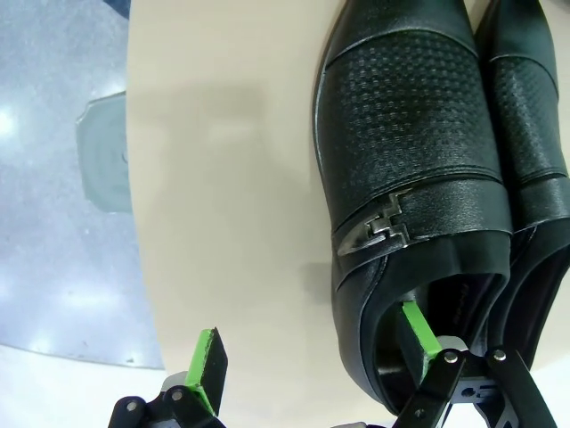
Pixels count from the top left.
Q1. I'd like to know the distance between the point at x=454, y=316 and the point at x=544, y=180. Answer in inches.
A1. around 3.6 inches

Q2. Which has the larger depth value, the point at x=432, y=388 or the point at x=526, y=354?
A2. the point at x=526, y=354

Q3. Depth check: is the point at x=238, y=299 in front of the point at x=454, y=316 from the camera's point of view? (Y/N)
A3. N

